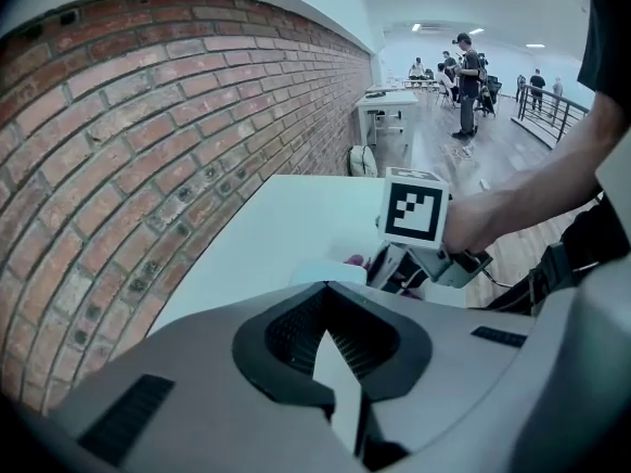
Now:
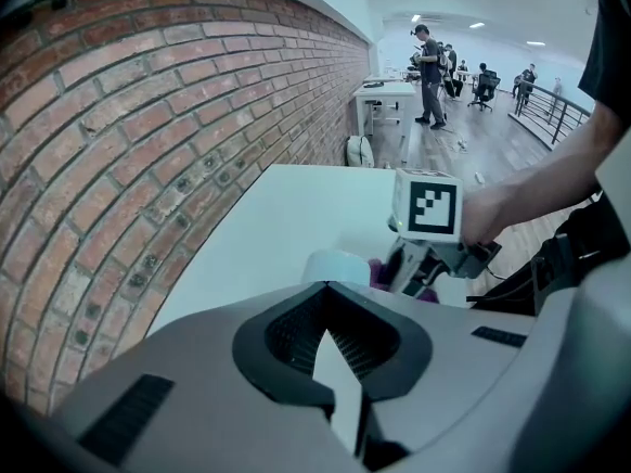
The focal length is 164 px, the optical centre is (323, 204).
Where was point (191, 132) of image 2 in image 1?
[193, 144]
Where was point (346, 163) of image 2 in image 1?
[349, 173]
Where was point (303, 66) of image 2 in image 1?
[304, 78]
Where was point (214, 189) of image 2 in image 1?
[215, 198]
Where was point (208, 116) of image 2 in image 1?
[210, 128]
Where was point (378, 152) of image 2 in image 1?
[382, 161]
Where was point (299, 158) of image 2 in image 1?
[301, 169]
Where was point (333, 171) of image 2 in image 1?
[332, 181]
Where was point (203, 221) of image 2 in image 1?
[203, 230]
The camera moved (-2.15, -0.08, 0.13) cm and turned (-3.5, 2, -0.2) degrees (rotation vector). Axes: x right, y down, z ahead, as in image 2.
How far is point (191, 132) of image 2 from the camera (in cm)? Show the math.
In image 1: (193, 144)
Lens distortion: too large to triangulate
Depth ≈ 32.9 cm
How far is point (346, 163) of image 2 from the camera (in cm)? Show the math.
In image 1: (349, 173)
Lens distortion: small
Without the rotation = (349, 173) rotated by (3.5, -2, 0.2) degrees = (344, 163)
Shift in x = 344 − 346 = -2 px, too small to triangulate
Depth ≈ 167.6 cm
